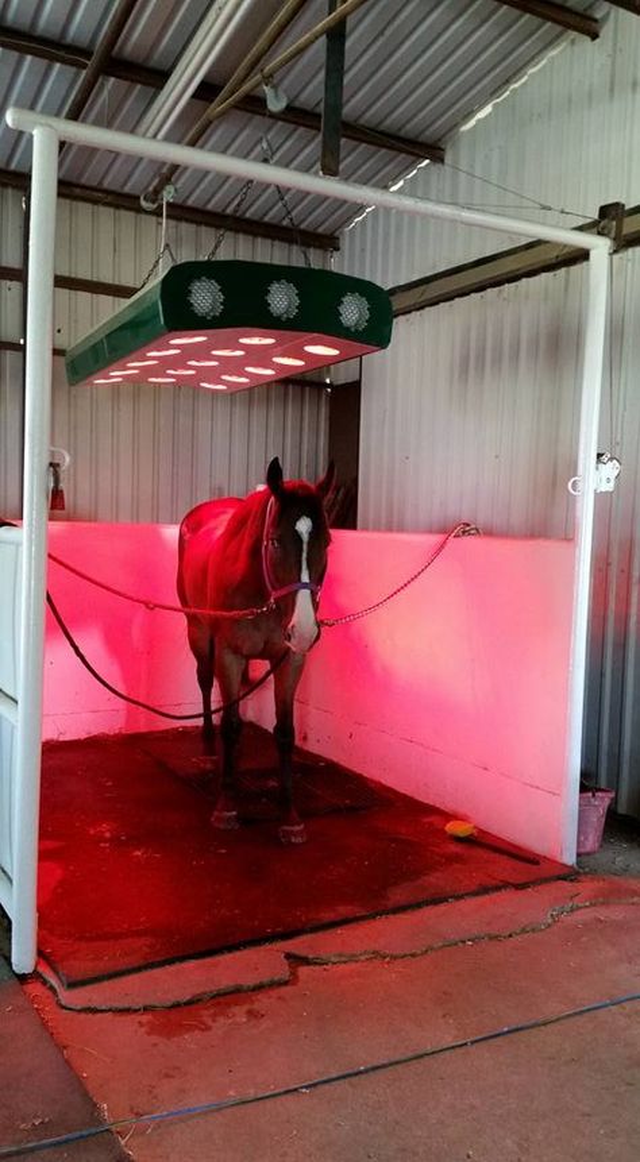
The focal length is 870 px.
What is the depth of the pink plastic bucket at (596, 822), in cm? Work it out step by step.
Edges: (596, 789), (593, 854)
Physical size ~ 28.9 cm
Apparent size = sqrt((596 - 593)**2 + (854 - 789)**2) = 65 px
Distance = focal length * physical size / apparent size = 870 * 28.9 / 65 = 386.8 cm
